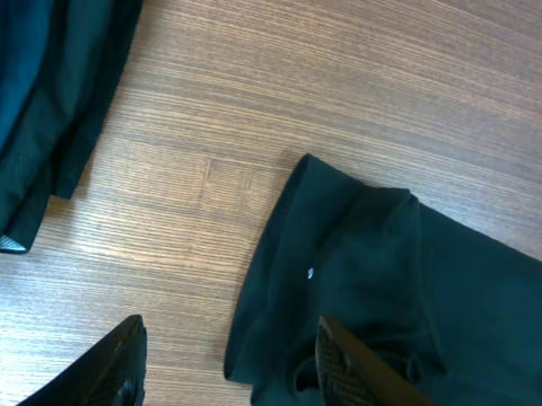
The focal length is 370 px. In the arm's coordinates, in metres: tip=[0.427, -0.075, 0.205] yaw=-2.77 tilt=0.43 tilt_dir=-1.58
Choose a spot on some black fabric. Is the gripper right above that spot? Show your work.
Black fabric: at (471, 315)
Spot straight below the gripper: (189, 229)
Error right in the picture ≈ 0.272 m
Error up in the picture ≈ -0.087 m
Picture right, in the arm's axes = (cos(yaw), sin(yaw)) = (cos(-2.77), sin(-2.77)) = (-0.932, -0.363)
Picture up, in the arm's axes = (-sin(yaw), cos(yaw)) = (0.363, -0.932)
Move = error right · picture right + error up · picture up = 0.272 · (-0.932, -0.363) + (-0.087) · (0.363, -0.932) = (-0.285, -0.018) m
Target = tip + move = (0.427, -0.075) + (-0.285, -0.018) = (0.142, -0.093) m
Length of the move = √((-0.285)² + (-0.018)²) = 0.286 m
Lined up (within 0.02 m)? 0.286 ≥ 0.02, so no
